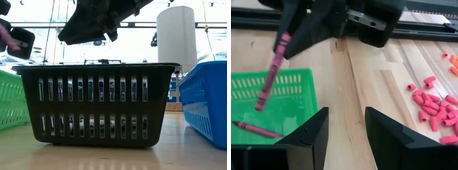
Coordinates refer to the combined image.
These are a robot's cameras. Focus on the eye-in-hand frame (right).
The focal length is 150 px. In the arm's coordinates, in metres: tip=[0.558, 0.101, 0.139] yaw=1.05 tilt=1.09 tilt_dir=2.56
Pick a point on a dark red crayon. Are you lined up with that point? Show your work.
Dark red crayon: at (271, 77)
Where the gripper would land if lowered straight down: (331, 165)
Offset right in the image: about -0.071 m
Offset up in the image: about 0.046 m
Image right, in the arm's axes = (cos(yaw), sin(yaw)) = (cos(1.05), sin(1.05)) = (0.498, 0.867)
Image up, in the arm's axes = (-sin(yaw), cos(yaw)) = (-0.867, 0.498)
Move = offset right * image right + offset up * image up = -0.071 * (0.498, 0.867) + 0.046 * (-0.867, 0.498) = (-0.075, -0.039) m
New position = tip + move = (0.558, 0.101) + (-0.075, -0.039) = (0.483, 0.062) m
Distance to move = sqrt((-0.075)^2 + (-0.039)^2) = 0.085 m
Lined up (within 0.02 m)? 0.085 >= 0.02, so no
